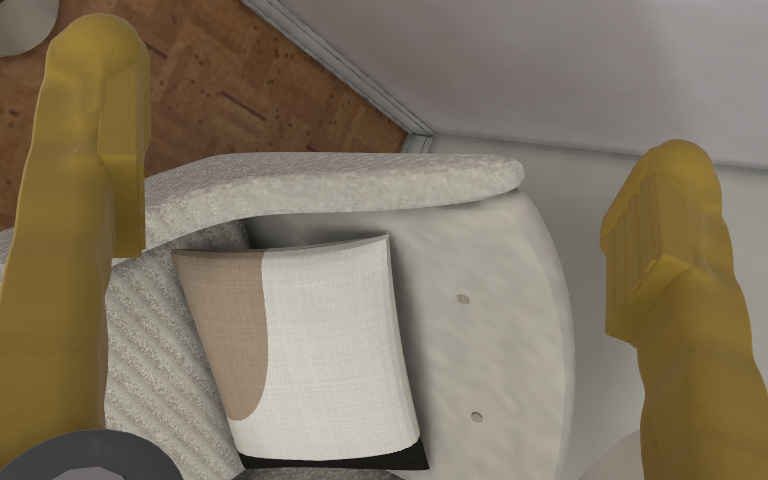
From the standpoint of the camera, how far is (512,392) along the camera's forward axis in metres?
1.015

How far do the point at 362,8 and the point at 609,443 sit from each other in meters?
1.097

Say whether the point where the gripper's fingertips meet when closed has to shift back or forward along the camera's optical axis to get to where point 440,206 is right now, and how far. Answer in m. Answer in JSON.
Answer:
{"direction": "forward", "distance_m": 0.714}

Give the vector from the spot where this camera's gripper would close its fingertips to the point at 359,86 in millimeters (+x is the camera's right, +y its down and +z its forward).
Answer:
(-75, -428, 1693)

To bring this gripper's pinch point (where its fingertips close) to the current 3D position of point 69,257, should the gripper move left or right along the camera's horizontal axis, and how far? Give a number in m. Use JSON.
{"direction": "left", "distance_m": 0.042}

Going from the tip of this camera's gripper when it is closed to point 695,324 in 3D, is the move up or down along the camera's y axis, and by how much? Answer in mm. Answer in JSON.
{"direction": "down", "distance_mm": 35}

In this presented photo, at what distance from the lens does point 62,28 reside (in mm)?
1271

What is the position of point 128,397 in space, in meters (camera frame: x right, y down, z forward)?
(-0.412, 0.254, 1.006)

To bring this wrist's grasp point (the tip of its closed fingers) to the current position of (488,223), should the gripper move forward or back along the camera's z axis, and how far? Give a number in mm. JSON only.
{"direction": "forward", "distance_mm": 681}

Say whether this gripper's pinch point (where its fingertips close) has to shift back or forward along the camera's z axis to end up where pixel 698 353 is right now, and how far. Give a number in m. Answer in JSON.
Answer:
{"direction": "back", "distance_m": 0.041}

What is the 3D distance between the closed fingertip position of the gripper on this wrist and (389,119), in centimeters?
188.0

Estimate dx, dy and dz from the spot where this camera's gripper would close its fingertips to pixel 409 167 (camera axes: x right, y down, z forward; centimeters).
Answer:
(3.1, -7.3, 68.5)

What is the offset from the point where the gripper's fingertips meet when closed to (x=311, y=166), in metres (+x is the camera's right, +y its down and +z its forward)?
(-0.110, -0.086, 0.786)

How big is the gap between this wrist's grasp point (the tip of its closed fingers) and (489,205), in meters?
0.684

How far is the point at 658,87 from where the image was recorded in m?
1.203

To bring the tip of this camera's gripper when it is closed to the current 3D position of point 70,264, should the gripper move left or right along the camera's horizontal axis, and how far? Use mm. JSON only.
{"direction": "left", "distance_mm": 41}

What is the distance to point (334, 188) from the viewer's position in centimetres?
85.7

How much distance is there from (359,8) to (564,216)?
0.732 m

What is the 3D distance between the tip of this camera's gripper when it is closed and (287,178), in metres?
0.759

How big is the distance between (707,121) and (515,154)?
594 millimetres
